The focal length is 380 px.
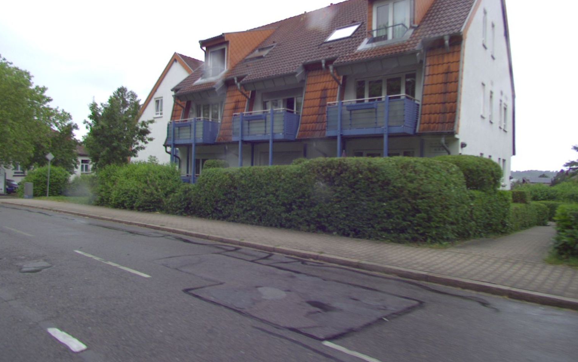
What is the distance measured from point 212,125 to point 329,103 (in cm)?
634

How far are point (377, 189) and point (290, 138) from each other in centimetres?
654

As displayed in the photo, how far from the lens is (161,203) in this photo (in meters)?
16.1

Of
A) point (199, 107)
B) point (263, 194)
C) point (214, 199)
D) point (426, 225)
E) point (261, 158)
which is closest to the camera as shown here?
point (426, 225)

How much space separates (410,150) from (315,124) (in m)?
3.73

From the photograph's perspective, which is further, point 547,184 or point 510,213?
point 547,184

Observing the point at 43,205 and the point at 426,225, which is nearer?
the point at 426,225

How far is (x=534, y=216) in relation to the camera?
18209 millimetres

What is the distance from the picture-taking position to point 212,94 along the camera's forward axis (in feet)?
61.5

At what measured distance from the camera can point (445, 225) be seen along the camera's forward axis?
884 centimetres

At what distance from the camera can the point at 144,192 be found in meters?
16.4

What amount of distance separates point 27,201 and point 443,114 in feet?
85.6

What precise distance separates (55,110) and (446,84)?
36904 mm

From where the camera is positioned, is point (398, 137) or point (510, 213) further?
point (398, 137)

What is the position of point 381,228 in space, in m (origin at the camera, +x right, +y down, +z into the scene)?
(2.18, 1.09, 9.28)

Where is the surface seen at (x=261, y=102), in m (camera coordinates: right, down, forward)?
(-1.33, -3.64, 18.14)

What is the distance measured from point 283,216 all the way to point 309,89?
22.5ft

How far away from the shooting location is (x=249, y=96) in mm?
18061

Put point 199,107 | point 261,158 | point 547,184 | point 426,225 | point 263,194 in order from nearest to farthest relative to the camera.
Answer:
1. point 426,225
2. point 263,194
3. point 261,158
4. point 199,107
5. point 547,184

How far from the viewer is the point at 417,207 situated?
8821mm

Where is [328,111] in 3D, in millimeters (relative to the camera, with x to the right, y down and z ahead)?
(1448, -2494, 14157)

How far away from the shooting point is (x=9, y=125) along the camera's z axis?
33457 mm

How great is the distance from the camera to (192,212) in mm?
14627
